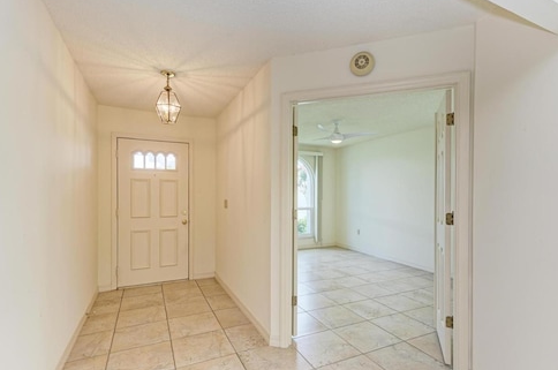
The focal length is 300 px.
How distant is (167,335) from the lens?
255 centimetres

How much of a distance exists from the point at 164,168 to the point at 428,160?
12.9 ft

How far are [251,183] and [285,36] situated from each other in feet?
4.36

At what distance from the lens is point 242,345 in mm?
2389

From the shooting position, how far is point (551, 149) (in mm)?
1513

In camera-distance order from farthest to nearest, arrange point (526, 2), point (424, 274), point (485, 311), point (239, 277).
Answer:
point (424, 274)
point (239, 277)
point (485, 311)
point (526, 2)

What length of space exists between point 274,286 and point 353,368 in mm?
806

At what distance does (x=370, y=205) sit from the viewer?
5.85 meters

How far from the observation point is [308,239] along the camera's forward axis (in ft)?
21.8

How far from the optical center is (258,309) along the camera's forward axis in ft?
8.75

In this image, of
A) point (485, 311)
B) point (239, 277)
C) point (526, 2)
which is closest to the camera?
point (526, 2)

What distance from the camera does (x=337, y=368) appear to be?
6.81 feet

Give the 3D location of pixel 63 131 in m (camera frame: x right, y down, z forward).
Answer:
(-1.56, -0.38, 2.22)

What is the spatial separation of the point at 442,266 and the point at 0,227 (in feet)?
8.87

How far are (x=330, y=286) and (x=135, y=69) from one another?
3295mm

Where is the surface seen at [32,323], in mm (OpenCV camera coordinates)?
(-1281, 722, 1568)

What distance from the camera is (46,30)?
182 centimetres

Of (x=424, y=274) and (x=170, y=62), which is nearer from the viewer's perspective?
(x=170, y=62)

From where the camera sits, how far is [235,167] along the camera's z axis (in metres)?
3.39

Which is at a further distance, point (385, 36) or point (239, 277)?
point (239, 277)

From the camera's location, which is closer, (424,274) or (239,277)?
(239,277)

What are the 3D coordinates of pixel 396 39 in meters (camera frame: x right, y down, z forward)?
(0.80, -0.99, 2.06)

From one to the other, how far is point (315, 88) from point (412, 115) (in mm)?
2264
